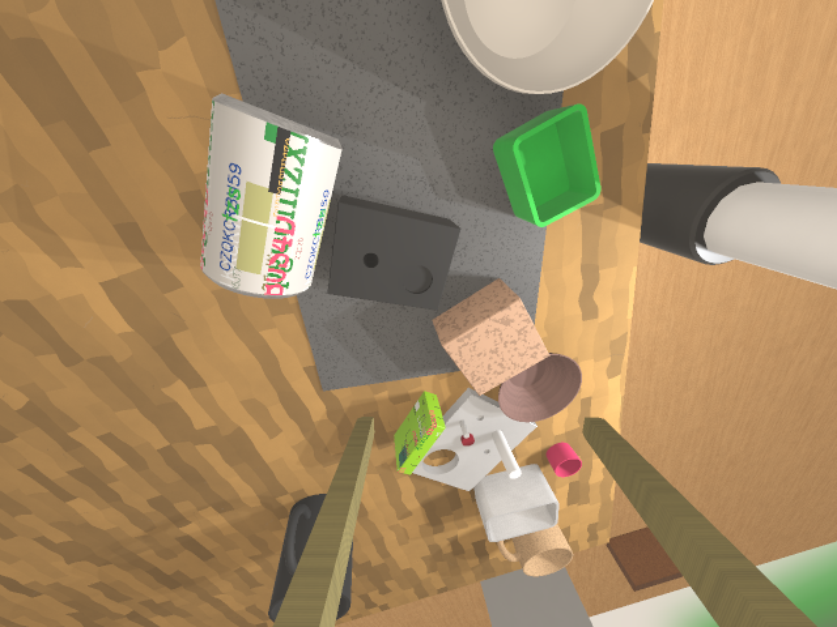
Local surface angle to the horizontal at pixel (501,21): 0°
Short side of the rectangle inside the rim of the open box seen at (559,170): 2 inches
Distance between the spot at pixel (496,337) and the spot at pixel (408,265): 4 inches
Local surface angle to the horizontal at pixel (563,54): 51°
